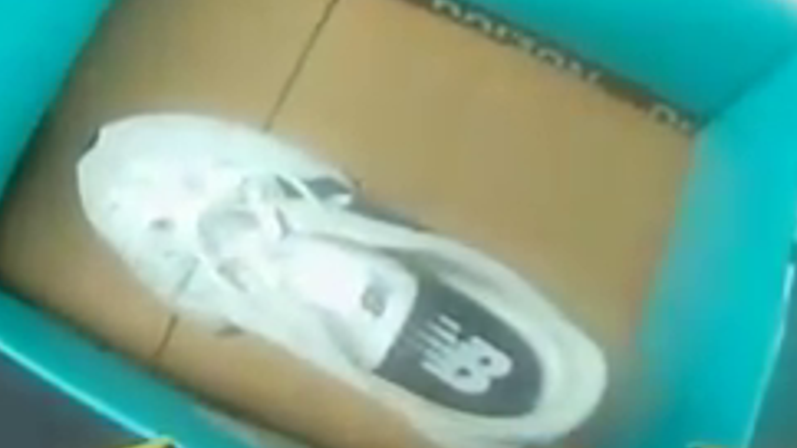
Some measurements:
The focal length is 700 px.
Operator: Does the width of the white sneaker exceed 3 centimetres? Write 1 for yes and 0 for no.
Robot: 1
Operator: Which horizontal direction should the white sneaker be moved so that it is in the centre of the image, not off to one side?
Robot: Right.
